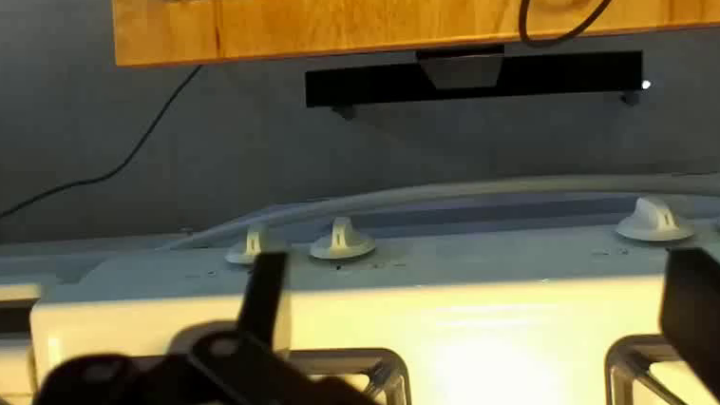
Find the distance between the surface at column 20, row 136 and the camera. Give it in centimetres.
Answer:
about 161.0 centimetres
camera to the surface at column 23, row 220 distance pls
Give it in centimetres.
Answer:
about 160.5 centimetres
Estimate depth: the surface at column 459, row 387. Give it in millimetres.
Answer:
about 519 millimetres
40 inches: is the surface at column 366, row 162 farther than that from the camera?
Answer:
yes
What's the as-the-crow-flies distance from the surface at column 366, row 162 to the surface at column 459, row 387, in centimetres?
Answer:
about 94.8 centimetres
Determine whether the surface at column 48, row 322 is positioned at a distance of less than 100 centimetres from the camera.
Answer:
yes
